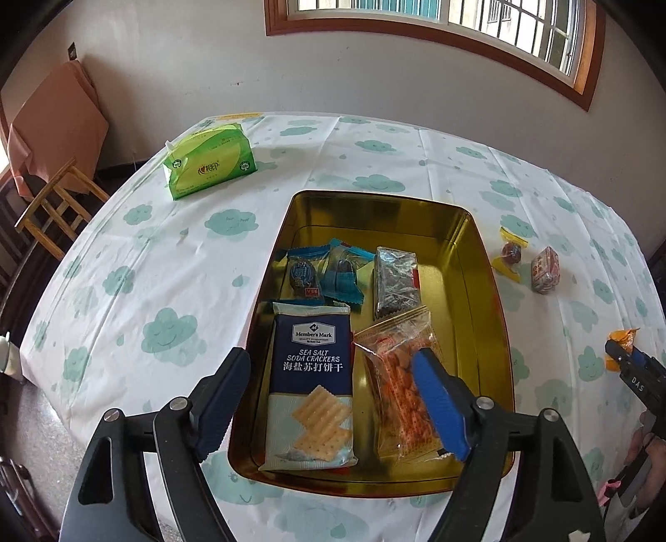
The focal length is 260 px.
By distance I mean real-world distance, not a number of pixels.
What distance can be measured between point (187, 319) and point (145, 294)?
7.4 cm

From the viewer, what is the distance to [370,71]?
81.2 centimetres

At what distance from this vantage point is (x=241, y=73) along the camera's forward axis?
0.892 m

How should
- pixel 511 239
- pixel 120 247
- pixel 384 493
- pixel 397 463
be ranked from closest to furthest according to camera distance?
pixel 384 493, pixel 397 463, pixel 511 239, pixel 120 247

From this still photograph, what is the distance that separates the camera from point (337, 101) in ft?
3.171

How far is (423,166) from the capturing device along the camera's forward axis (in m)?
0.355

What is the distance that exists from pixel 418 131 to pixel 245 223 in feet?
1.334

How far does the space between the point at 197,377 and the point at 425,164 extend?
41.4cm

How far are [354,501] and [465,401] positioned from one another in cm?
13.1

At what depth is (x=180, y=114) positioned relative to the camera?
110.1 centimetres

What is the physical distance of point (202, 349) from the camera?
19.7 centimetres

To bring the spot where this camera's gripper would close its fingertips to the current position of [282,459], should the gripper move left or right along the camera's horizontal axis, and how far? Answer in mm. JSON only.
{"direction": "left", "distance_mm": 29}

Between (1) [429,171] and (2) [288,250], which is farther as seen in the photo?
(1) [429,171]

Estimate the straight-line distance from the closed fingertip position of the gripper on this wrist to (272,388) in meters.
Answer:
0.053

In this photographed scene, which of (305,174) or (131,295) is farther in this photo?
(305,174)

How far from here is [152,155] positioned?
137.3 cm

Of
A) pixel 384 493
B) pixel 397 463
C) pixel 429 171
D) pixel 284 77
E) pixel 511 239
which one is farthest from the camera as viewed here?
pixel 284 77

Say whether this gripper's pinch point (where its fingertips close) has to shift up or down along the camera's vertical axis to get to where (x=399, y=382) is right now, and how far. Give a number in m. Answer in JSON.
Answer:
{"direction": "down", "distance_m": 0.025}

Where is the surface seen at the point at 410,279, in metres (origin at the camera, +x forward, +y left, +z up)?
(0.202, -0.064, 0.003)

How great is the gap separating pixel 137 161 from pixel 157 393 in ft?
7.026

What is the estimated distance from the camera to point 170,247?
10.32 inches

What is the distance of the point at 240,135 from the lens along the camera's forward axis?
304mm

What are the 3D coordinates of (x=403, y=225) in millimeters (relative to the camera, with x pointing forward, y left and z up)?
(254, -74, 60)

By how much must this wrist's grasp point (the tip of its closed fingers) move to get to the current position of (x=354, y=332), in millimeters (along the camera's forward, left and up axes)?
(75, -19, -5)

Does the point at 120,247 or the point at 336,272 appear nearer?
the point at 336,272

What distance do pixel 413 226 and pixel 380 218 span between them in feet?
0.118

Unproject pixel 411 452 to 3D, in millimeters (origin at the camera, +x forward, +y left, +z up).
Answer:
(125, -48, -101)
